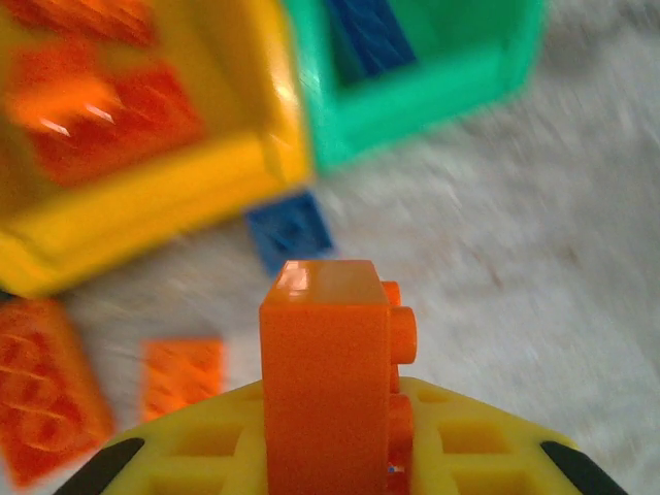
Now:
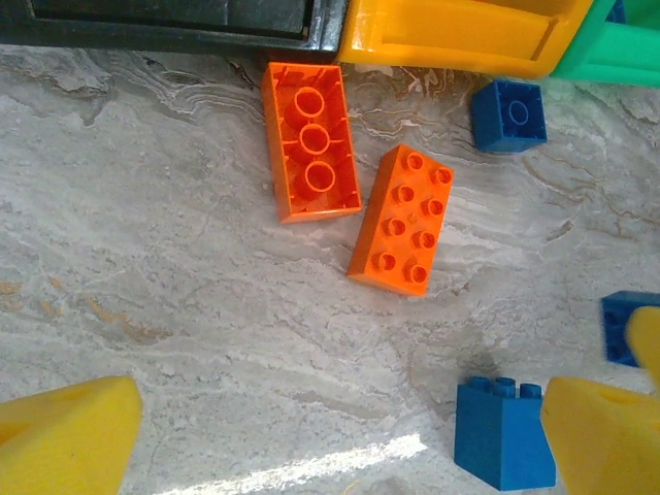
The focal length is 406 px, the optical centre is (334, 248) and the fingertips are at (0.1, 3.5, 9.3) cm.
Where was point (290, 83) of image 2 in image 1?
out of view
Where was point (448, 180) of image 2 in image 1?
[211, 363]
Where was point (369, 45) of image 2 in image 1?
[33, 273]
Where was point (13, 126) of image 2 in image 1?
out of view
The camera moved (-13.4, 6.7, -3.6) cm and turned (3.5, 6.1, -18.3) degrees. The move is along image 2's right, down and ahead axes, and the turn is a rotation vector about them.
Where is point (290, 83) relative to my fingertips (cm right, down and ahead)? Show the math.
In image 1: out of view, so can't triangulate
Depth ≈ 16.9 cm
Right of the camera = (x - centre x) × depth / focal length = (290 - 334) × 16.9 / 406 = -1.8 cm
Down from the camera = (y - centre y) × depth / focal length = (83 - 248) × 16.9 / 406 = -6.9 cm
From the fingertips = (right, down, depth) - fingertips = (-1.8, -6.9, 16.9) - (0.1, 3.5, 9.3) = (-1.9, -10.4, 7.6) cm
If I closed now, would that point be between the fingertips? no
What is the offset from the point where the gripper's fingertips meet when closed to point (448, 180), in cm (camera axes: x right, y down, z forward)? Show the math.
In image 1: (211, 363)
Lens distortion: small
Corrected for the turn = (211, 363) rotated by (-3.5, -6.1, 18.3) degrees = (124, 341)
Disparity in x = 124 - 448 = -324 px
Pixels from centre = 124 - 334 = -210 px
Depth = (focal length × move right - pixels from centre × move ahead) / disparity = (406 × (-13.4) - (-210) × (-3.6)) / (-324) = (-5440.4 - 756) / (-324) = -6196.4 / (-324) = 19.1 cm
Right of the camera = (x - centre x) × depth / focal length = (448 - 334) × 19.1 / 406 = 5.4 cm
Down from the camera = (y - centre y) × depth / focal length = (180 - 248) × 19.1 / 406 = -3.2 cm
From the fingertips = (right, down, depth) - fingertips = (5.4, -3.2, 19.1) - (0.1, 3.5, 9.3) = (5.3, -6.7, 9.8) cm
If I closed now, would that point be between the fingertips? no
